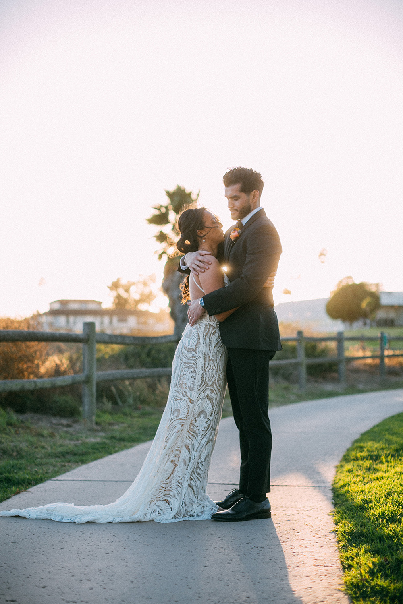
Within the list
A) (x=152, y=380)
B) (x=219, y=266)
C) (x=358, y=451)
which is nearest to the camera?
(x=219, y=266)

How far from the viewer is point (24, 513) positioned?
9.46 ft

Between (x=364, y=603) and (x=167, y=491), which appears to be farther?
(x=167, y=491)

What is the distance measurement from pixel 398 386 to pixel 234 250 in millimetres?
10403

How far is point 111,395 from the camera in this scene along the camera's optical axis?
829 cm

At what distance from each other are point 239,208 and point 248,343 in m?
0.79

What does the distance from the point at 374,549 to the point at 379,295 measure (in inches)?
2300

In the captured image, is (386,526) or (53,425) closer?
(386,526)

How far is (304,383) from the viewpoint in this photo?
1077 cm

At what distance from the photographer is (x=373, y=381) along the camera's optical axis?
1312 centimetres

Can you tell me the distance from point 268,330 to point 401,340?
44.4 feet

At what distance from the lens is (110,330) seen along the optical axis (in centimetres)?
7100

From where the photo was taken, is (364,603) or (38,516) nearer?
(364,603)

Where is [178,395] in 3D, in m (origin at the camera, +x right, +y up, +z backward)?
(-0.13, -0.55, -3.04)

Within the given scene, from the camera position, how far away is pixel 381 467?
12.9ft

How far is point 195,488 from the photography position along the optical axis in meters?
2.96

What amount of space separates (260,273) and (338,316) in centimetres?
5655

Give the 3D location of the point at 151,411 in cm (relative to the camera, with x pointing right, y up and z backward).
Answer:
(-75, -163, -768)

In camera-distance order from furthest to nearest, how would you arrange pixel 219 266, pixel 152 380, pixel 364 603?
1. pixel 152 380
2. pixel 219 266
3. pixel 364 603

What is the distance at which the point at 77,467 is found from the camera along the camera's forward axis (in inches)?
167

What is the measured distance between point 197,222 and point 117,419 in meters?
4.42

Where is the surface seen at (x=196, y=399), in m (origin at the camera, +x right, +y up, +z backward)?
(-0.03, -0.57, -3.01)

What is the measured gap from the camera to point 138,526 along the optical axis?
109 inches
